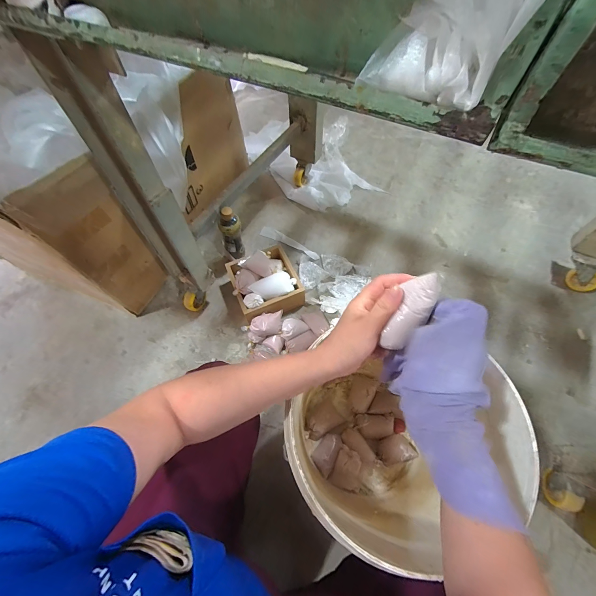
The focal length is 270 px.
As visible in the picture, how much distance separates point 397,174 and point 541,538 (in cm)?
114.8

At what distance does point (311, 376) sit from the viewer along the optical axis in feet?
1.00

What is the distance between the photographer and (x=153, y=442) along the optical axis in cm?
25.4

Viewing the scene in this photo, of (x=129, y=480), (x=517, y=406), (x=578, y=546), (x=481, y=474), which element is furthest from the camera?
(x=578, y=546)

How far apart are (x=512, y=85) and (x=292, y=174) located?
1.00 meters

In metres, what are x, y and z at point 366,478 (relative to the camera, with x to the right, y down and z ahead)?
(0.155, 0.411, 0.609)

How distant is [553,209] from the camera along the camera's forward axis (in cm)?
96.5

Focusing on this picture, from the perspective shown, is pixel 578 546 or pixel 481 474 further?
pixel 578 546

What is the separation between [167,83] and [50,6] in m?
0.41

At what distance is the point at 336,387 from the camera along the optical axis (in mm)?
696

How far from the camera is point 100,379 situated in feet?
2.36

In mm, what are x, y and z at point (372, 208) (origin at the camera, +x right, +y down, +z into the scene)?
(281, -335, 1008)

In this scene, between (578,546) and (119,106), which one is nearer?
(119,106)

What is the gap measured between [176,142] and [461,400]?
2.353 ft

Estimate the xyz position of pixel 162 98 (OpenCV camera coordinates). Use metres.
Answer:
(-0.316, -0.465, 0.621)

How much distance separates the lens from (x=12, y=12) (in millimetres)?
296

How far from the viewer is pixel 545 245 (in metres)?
0.89

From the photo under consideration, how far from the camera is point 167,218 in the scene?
0.52 meters

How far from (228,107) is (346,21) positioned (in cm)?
83.6

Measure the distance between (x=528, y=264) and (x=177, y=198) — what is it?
41.05 inches

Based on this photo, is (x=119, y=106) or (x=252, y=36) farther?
(x=119, y=106)

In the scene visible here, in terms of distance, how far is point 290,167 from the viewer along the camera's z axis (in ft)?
3.44

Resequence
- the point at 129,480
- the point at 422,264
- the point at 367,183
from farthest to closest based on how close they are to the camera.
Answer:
the point at 367,183, the point at 422,264, the point at 129,480
